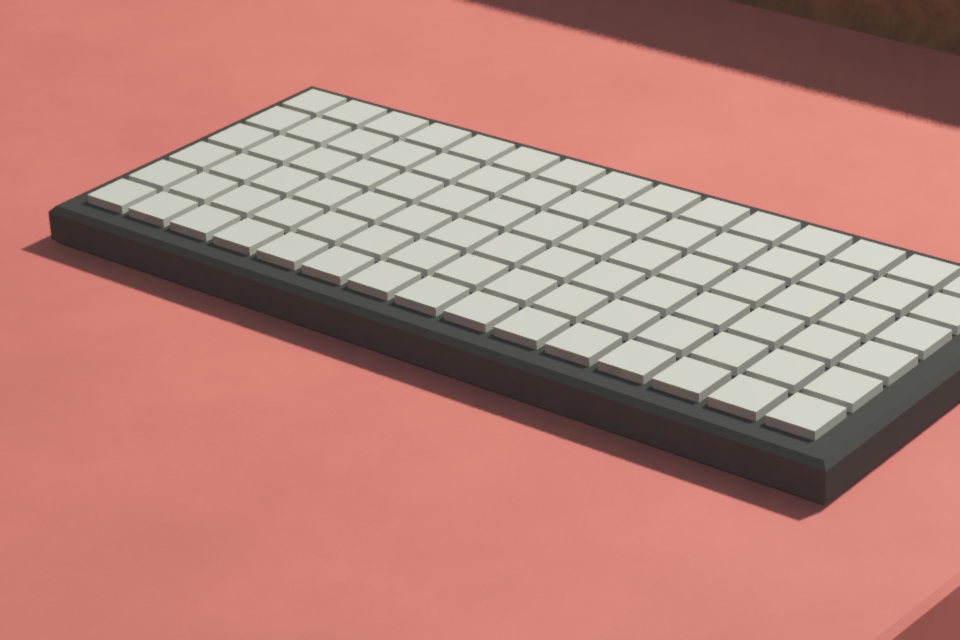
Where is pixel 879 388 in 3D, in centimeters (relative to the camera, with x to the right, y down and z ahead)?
(11.1, 1.9, 75.6)

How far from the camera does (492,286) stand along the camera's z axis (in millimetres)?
820

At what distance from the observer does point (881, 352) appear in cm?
77.2

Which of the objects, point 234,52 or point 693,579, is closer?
point 693,579

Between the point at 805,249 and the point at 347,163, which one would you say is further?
the point at 347,163

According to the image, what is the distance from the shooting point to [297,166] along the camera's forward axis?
910 mm

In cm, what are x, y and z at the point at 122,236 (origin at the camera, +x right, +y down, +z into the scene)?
(-11.5, -2.7, 87.5)

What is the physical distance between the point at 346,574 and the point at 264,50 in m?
0.389

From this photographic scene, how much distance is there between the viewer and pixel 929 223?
888 mm

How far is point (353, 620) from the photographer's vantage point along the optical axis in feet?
2.261

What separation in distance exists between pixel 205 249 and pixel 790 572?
24.6 centimetres

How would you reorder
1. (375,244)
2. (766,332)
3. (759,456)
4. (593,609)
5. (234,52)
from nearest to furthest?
(593,609)
(759,456)
(766,332)
(375,244)
(234,52)

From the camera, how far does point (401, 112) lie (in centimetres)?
95.5

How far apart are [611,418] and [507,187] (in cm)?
14.4

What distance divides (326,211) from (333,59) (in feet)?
0.575

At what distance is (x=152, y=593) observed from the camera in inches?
27.73

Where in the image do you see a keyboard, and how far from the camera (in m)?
[552, 283], 0.820 m

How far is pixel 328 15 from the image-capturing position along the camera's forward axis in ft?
3.566
